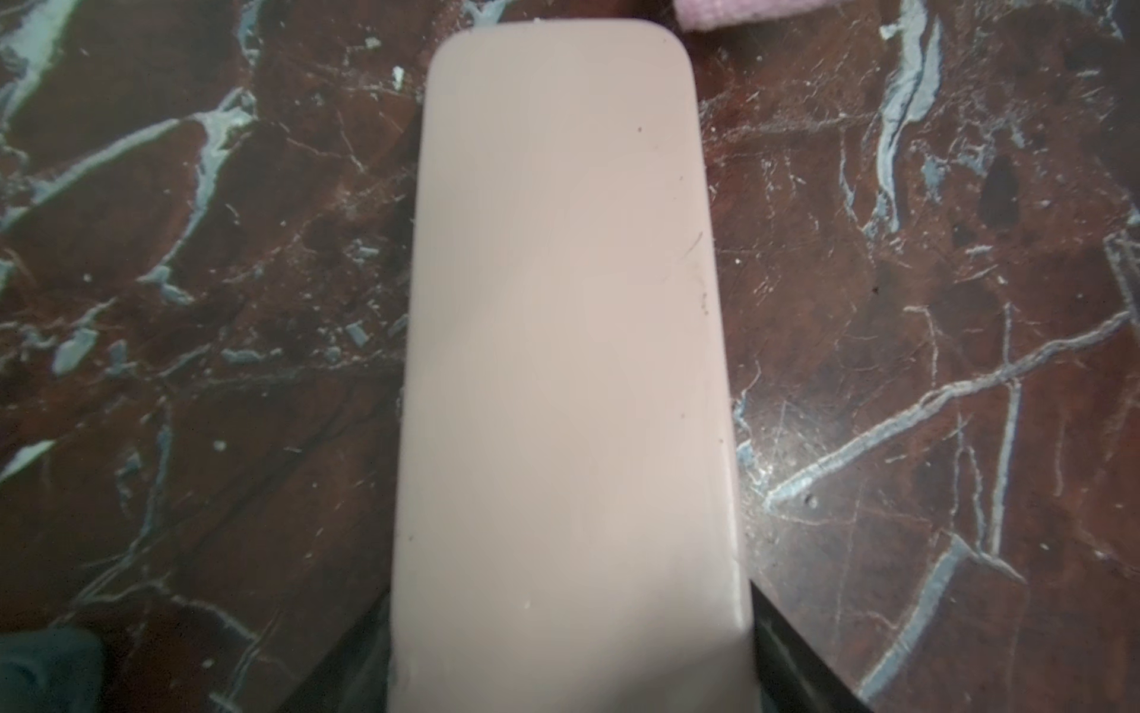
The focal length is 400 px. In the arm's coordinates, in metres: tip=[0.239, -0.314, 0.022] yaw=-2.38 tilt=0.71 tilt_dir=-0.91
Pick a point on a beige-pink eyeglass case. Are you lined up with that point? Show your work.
Beige-pink eyeglass case: at (572, 585)
Where the gripper would land, going straight down: (569, 580)
Gap right in the picture ≈ -0.002 m
Gap up in the picture ≈ 0.007 m
Picture right, in the arm's axes = (cos(yaw), sin(yaw)) = (cos(-2.38), sin(-2.38)) = (-0.724, -0.690)
Picture up, in the arm's axes = (-sin(yaw), cos(yaw)) = (0.690, -0.724)
Move = gap right × picture right + gap up × picture up = -0.002 × (-0.724, -0.690) + 0.007 × (0.690, -0.724) = (0.006, -0.004) m
New position = tip + move = (0.239, -0.314) + (0.006, -0.004) = (0.245, -0.318) m
Distance to move = √(0.006² + (-0.004)²) = 0.007 m
Lined up (within 0.02 m)? 0.007 < 0.02, so yes
